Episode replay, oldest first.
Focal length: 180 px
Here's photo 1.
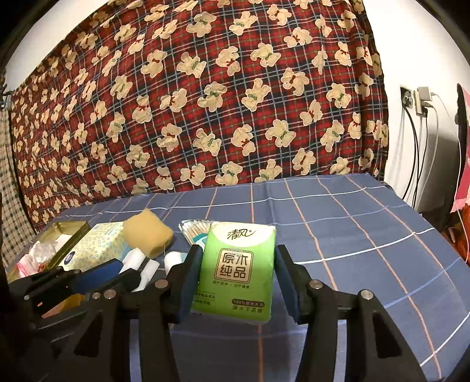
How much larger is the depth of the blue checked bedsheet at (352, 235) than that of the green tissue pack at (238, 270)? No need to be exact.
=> 127 mm
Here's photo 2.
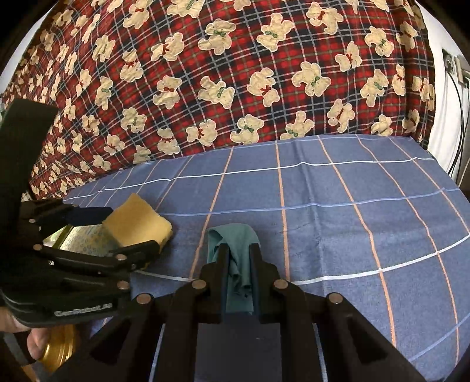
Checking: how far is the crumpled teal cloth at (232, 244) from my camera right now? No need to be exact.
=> 118 mm
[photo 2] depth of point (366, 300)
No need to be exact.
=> 100 mm
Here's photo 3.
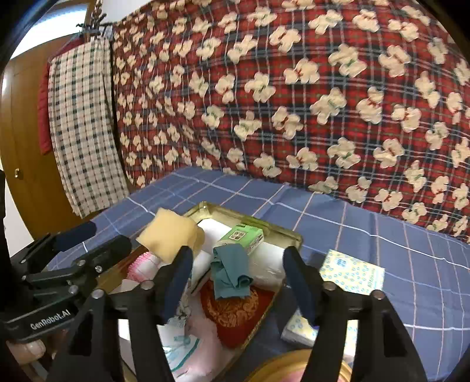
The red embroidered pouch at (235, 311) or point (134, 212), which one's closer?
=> the red embroidered pouch at (235, 311)
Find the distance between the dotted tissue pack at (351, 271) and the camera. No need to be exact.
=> 174 mm
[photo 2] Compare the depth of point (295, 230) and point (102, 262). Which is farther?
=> point (295, 230)
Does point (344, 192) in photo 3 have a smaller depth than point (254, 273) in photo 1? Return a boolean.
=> false
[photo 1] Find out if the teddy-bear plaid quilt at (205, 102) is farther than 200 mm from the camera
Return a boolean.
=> true
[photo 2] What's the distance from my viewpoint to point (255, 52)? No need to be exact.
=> 238 mm
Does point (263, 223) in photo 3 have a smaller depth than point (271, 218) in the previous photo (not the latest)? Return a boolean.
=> false
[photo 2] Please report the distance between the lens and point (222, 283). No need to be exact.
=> 80 mm
